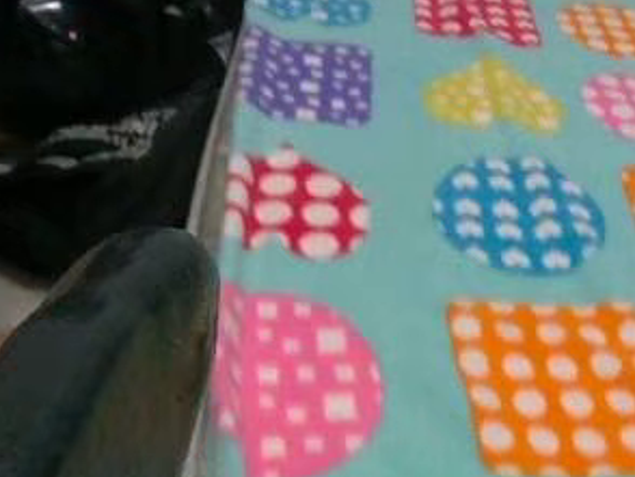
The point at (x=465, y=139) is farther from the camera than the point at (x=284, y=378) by 213 mm.
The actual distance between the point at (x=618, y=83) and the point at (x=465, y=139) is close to 207 mm.
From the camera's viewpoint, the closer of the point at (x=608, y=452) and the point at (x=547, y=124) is the point at (x=608, y=452).
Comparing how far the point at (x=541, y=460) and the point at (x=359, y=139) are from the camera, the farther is the point at (x=359, y=139).
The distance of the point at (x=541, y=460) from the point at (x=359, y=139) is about 330 mm.
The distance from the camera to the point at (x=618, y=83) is 828 mm.
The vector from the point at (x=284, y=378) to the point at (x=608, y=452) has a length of 191 mm.
